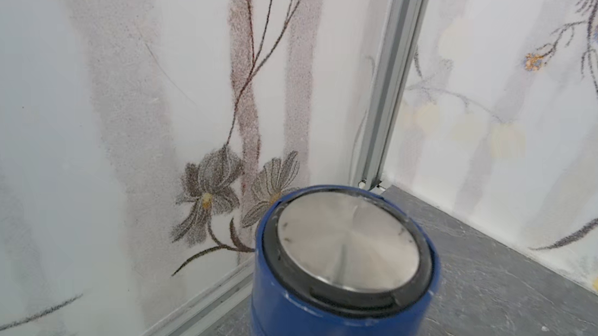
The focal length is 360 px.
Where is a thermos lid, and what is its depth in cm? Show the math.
Pixel: (347, 252)
Opposite edges: (265, 228), (431, 275)
Span in pixels = sqrt((431 - 265)^2 + (275 - 228)^2) = 173 px
True span ≈ 5.6 cm
Distance from the camera = focal length * true span / span in pixels = 360 * 5.6 / 173 = 11.7 cm
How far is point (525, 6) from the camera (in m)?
0.38
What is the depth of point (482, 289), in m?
0.39
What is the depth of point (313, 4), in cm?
35.6
